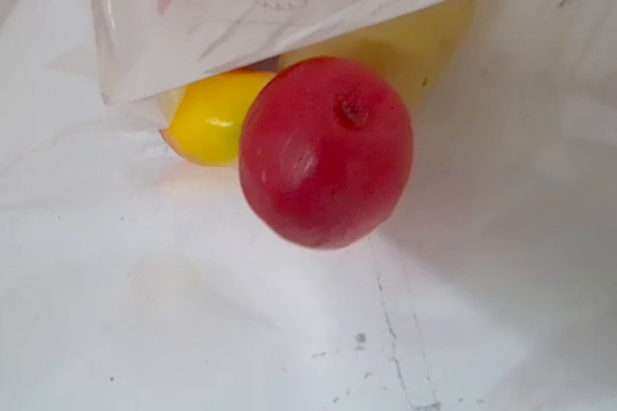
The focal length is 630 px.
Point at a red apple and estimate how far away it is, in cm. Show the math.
Location: (325, 134)
Endpoints: (241, 146), (411, 159)
Span in pixels = √((411 - 241)² + (159 - 146)²) = 170 px
Actual span ≈ 5.8 cm
Distance = focal length · actual span / span in pixels = 630 · 5.8 / 170 = 21.5 cm
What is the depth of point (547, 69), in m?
0.269
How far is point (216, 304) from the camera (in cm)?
29.9
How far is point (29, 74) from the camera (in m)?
0.409
